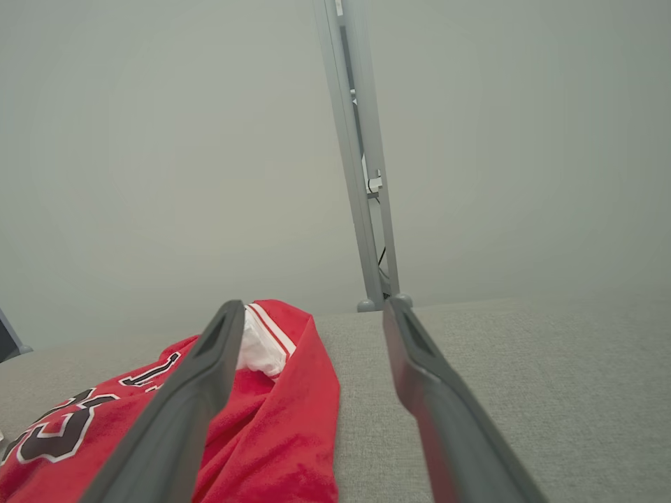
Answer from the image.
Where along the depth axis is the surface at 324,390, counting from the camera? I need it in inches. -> 10.9 inches.
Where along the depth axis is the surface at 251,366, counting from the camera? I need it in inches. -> 11.0 inches.
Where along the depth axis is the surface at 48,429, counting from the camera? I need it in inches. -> 7.9 inches.
